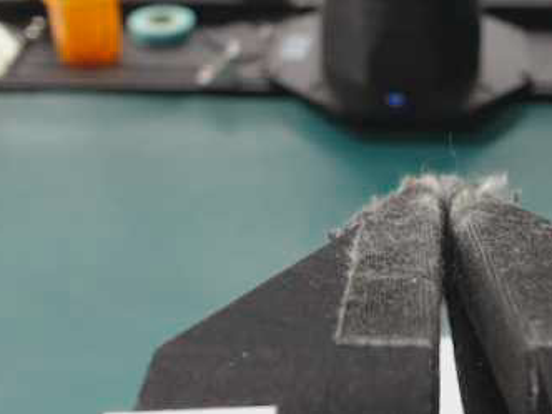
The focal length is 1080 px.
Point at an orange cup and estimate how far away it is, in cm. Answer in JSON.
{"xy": [82, 12], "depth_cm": 81.6}
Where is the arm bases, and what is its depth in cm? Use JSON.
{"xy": [404, 9], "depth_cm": 74.0}
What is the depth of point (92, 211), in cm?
67.6
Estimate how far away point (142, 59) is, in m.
0.852
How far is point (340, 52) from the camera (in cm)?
78.2
